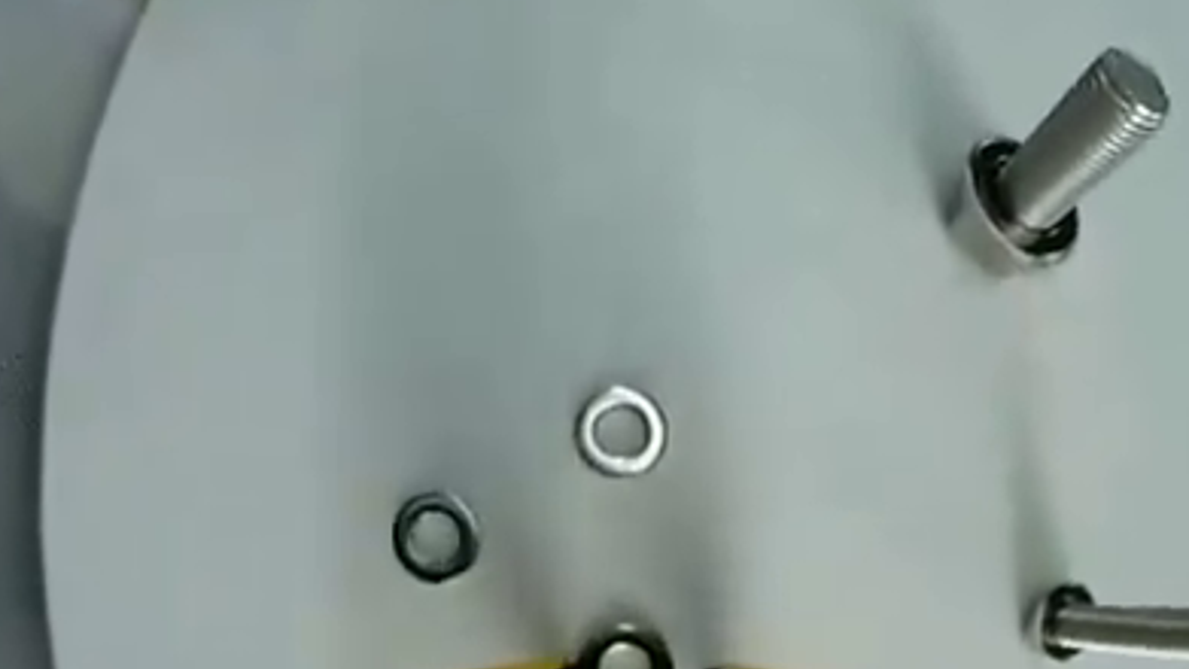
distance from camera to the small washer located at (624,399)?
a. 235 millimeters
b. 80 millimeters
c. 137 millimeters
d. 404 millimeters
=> c. 137 millimeters
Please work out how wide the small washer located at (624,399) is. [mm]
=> 18 millimeters
